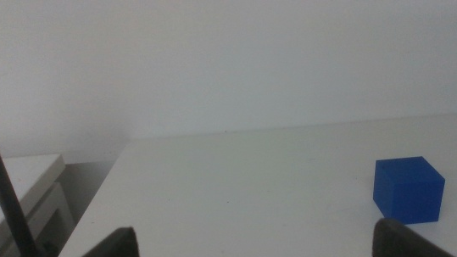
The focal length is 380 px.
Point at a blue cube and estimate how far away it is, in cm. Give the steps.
Position in the image: (408, 190)
Edge pixels: (374, 190), (443, 190)
Apparent size = 443 - 374 = 69 px
Actual size: about 7.1 cm
Depth = focal length * actual size / apparent size = 380 * 7.1 / 69 = 39.1 cm
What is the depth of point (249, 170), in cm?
53.6
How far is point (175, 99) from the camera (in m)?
0.639
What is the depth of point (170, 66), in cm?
61.3
